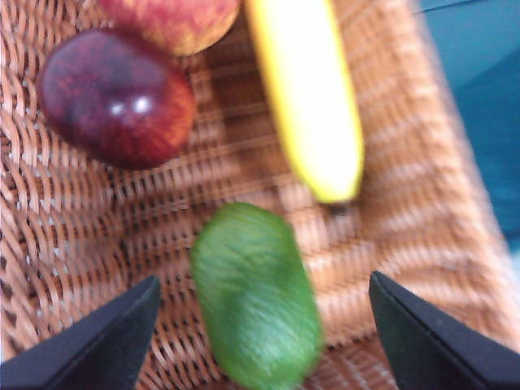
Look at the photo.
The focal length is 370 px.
If the photo were flipped upside down, which of the avocado at (256, 299) or the smooth yellow banana at (309, 97) would end up nearer the bottom edge?
1: the avocado
2: the smooth yellow banana
2
For a viewer looking at a mirror reflection of this photo, which item sits on the right-hand side, the dark maroon round fruit at (117, 97) or the smooth yellow banana at (309, 97)?
1: the smooth yellow banana
2: the dark maroon round fruit
2
If this photo were flipped upside down, would the avocado at (256, 299) appear above the smooth yellow banana at (309, 97)?
1: yes
2: no
1
Which way, right or left, is the wrong direction to pan the camera to centre the dark maroon round fruit at (117, 97)?
1: left
2: right
2
